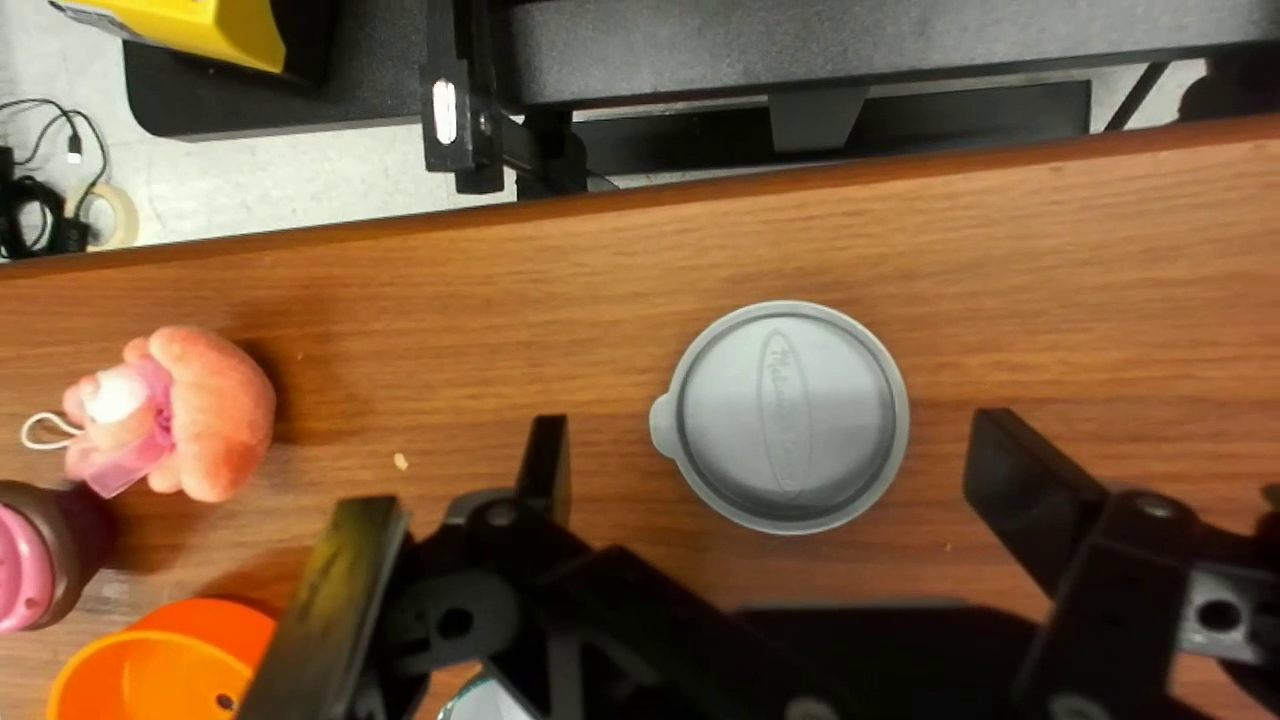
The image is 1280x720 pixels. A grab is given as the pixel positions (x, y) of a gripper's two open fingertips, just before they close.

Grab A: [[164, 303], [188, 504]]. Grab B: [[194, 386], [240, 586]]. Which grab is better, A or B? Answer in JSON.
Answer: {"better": "A", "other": "finger_hits_object"}

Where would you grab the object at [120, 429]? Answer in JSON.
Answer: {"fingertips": [[159, 302], [194, 509]]}

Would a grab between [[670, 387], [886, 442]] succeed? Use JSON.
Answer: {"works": false, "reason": "too_narrow"}

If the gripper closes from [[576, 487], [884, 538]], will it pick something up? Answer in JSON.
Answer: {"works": false, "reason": "slips"}

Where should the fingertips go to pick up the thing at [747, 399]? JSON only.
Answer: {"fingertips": [[621, 386], [943, 444]]}

